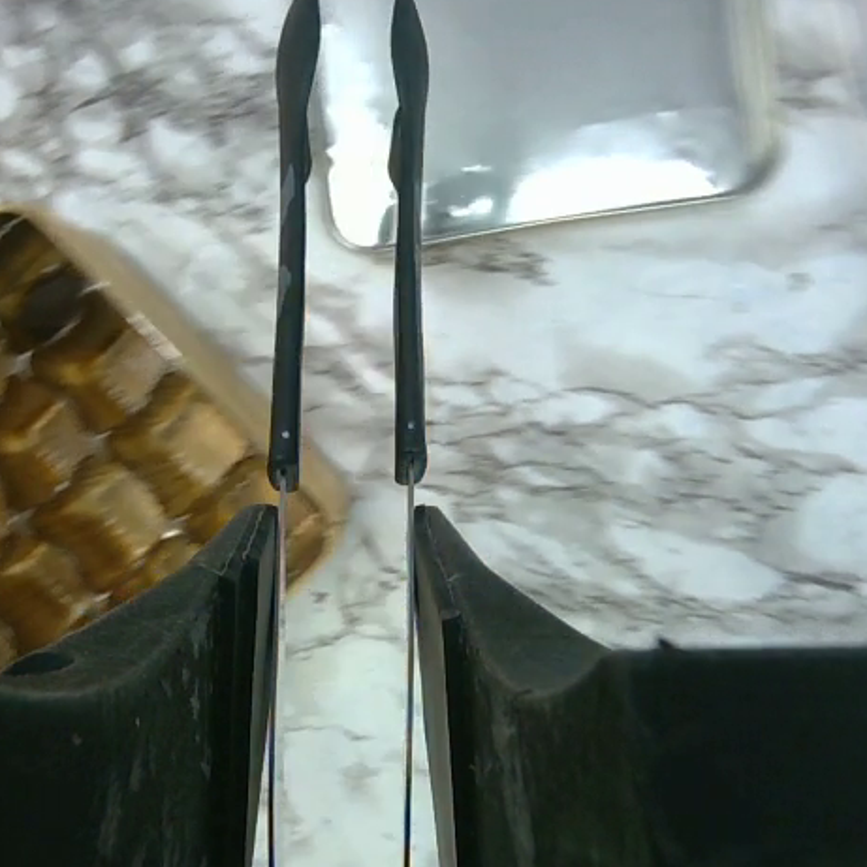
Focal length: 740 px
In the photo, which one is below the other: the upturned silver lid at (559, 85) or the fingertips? The fingertips appear below the upturned silver lid at (559, 85) in the photo.
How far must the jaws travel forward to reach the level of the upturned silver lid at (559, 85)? Estimated 22.4 cm.
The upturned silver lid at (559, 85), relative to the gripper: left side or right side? Easy: right.
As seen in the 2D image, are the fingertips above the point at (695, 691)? Yes.
